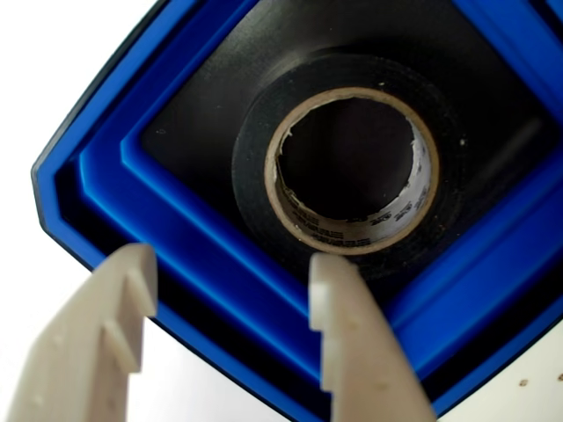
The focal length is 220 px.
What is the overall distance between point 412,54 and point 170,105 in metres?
0.137

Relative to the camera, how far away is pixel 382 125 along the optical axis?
124 millimetres

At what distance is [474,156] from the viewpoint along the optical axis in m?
0.126

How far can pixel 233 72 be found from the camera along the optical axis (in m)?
0.121

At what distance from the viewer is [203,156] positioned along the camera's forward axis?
0.437 ft

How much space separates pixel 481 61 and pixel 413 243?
0.105 metres

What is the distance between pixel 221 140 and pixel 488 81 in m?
0.153

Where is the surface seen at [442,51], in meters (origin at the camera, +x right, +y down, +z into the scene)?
(0.089, -0.085, 0.114)

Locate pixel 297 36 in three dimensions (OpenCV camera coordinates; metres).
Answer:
(0.012, -0.093, 0.115)

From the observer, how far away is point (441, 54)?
11.4cm

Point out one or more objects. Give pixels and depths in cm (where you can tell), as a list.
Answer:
- box [166,202]
- tape [353,167]: 13.2 cm

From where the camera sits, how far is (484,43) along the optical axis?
0.366 feet

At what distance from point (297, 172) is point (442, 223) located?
0.082 meters

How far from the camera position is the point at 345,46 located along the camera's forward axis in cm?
11.5

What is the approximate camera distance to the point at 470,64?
11.5cm
